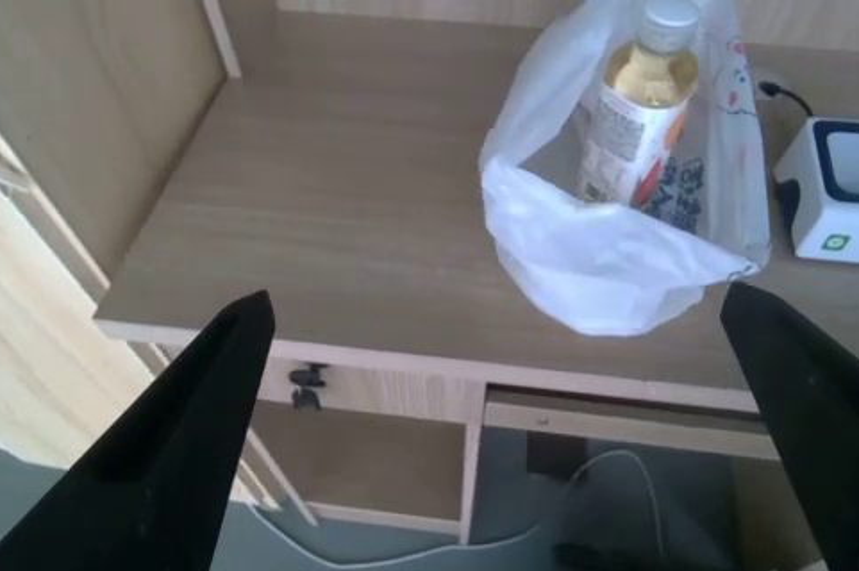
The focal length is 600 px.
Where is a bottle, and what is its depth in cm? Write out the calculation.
Location: (649, 82)
Edges: (601, 89), (685, 114)
Span in pixels = √((685 − 601)² + (114 − 89)²) = 88 px
Physical span ≈ 6.4 cm
Distance = focal length × physical span ÷ span in pixels = 600 × 6.4 ÷ 88 = 43.6 cm
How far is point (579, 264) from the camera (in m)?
0.394
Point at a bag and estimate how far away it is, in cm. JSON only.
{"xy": [613, 266], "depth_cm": 39.4}
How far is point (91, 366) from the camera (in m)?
0.652
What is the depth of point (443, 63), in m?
0.666
